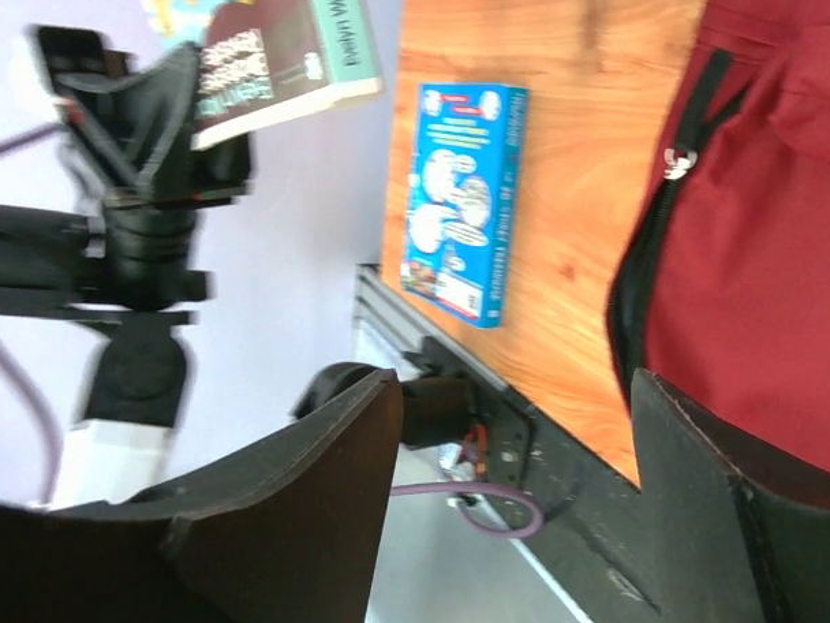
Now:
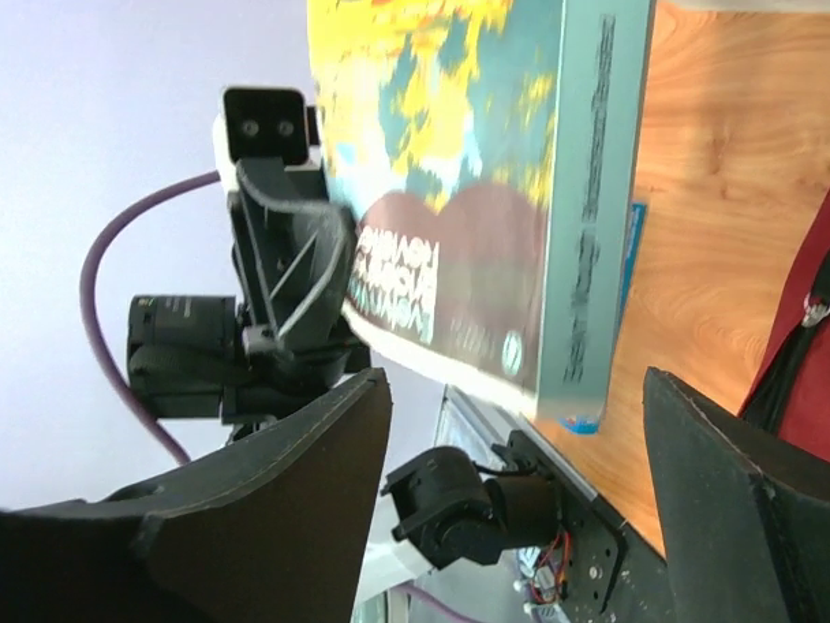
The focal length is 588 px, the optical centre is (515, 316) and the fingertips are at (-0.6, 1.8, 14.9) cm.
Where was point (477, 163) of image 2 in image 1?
out of view
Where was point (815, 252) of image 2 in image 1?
[680, 110]
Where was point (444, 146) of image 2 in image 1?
out of view
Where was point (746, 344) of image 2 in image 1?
[627, 217]
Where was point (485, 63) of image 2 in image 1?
out of view
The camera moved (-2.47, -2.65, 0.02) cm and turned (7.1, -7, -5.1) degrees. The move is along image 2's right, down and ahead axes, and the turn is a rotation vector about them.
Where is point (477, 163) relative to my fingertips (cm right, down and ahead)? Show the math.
In image 1: out of view, so can't triangulate
Depth by eye ~ 15.7 cm
Right of the camera = (x - centre x) * depth / focal length = (477 - 515) * 15.7 / 588 = -1.0 cm
Down from the camera = (y - centre y) * depth / focal length = (163 - 316) * 15.7 / 588 = -4.1 cm
Offset = (right, down, depth) - fingertips = (-1.0, -4.1, 15.7) - (-0.6, 1.8, 14.9) = (-0.4, -5.9, 0.8) cm
Between the fingers? no
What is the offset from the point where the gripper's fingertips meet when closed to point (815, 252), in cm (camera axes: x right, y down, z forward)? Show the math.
In image 1: (680, 110)
Lens distortion: small
With the camera's turn undone = (680, 110) rotated by (-7.1, 7, 5.1) degrees = (768, 200)
Parallax in y = 200 - 252 = -52 px
Pixels from centre = 200 - 316 = -116 px
Depth = (focal length * move down - pixels from centre * move ahead) / parallax = (588 * (-2.65) - (-116) * 0.02) / (-52) = (-1558.2 - (-2.32)) / (-52) = -1555.88 / (-52) = 29.9 cm
Right of the camera ~ 15.4 cm
Down from the camera ~ -3.3 cm
Offset = (right, down, depth) - fingertips = (15.4, -3.3, 29.9) - (-0.6, 1.8, 14.9) = (16.0, -5.1, 15.0) cm
Between the fingers? no
